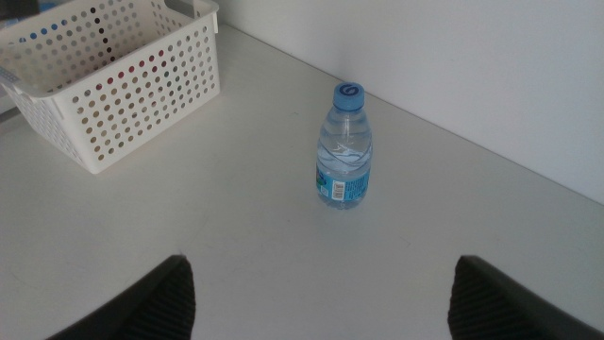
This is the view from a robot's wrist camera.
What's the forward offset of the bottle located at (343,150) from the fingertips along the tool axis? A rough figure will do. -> 34 cm
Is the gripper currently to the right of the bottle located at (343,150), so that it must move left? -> No
